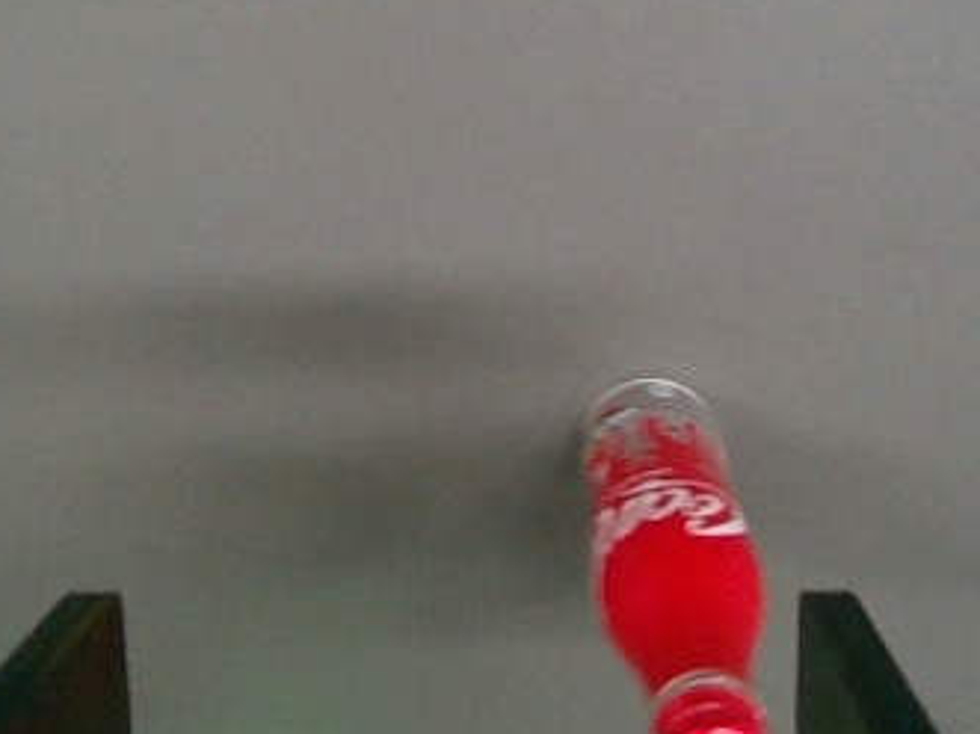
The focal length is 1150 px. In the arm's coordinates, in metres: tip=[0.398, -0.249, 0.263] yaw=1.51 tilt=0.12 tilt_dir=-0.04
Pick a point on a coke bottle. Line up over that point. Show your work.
Coke bottle: pixel (676, 584)
Spot straight below the gripper: (493, 184)
Gap right in the image ~ 0.050 m
Gap up in the image ~ -0.085 m
Image right, in the arm's axes = (cos(yaw), sin(yaw)) = (cos(1.51), sin(1.51)) = (0.061, 0.998)
Image up, in the arm's axes = (-sin(yaw), cos(yaw)) = (-0.998, 0.061)
Move = gap right * image right + gap up * image up = 0.050 * (0.061, 0.998) + (-0.085) * (-0.998, 0.061) = (0.088, 0.045) m
Target = tip + move = (0.398, -0.249) + (0.088, 0.045) = (0.486, -0.204) m
Length of the move = sqrt(0.088**2 + 0.045**2) = 0.099 m
Lined up already (within 0.02 m)? 0.099 >= 0.02, so no
